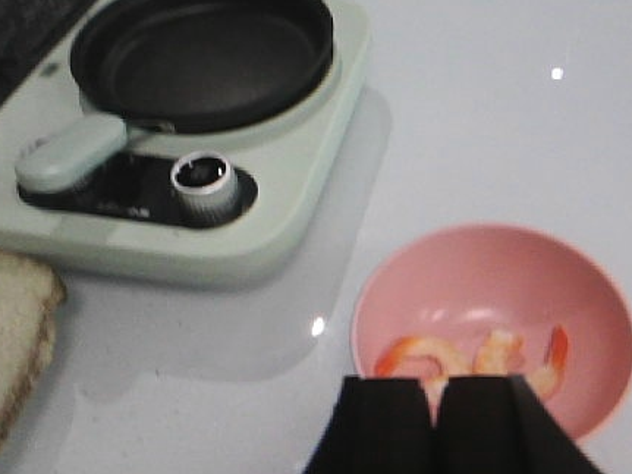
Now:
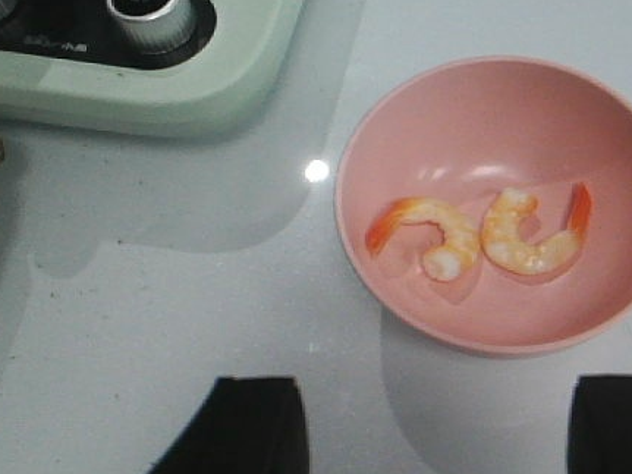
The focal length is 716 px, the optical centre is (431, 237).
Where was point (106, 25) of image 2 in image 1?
[166, 196]
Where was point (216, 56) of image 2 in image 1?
[254, 220]
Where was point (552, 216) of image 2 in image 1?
[535, 353]
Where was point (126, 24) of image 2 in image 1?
[186, 196]
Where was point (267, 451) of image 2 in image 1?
on the gripper
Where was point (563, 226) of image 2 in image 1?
[545, 362]
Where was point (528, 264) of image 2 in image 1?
hidden
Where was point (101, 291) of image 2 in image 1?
[138, 417]
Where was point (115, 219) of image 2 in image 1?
[155, 354]
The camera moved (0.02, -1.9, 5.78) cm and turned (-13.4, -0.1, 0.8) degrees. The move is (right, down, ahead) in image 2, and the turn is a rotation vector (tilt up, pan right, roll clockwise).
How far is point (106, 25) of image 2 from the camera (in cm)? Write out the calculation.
In image 1: (166, 196)
Lens distortion: small
Corrected for the turn = (166, 196) rotated by (13.4, 0.1, -0.8) degrees = (155, 27)
Disparity in x = 155 - 106 = 49 px
Pixels from centre = 155 - 431 = -276 px
Depth = (focal length × move right - pixels from centre × move ahead) / disparity = (716 × 0.02 - (-276) × 5.78) / 49 = (14.32 - (-1595.28)) / 49 = 1609.6 / 49 = 32.8 cm
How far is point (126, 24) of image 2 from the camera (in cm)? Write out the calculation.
In image 1: (186, 196)
Lens distortion: small
Corrected for the turn = (186, 196) rotated by (13.4, 0.1, -0.8) degrees = (175, 26)
Disparity in x = 175 - 126 = 49 px
Pixels from centre = 175 - 431 = -256 px
Depth = (focal length × move right - pixels from centre × move ahead) / disparity = (716 × 0.02 - (-256) × 5.78) / 49 = (14.32 - (-1479.68)) / 49 = 1494 / 49 = 30.5 cm
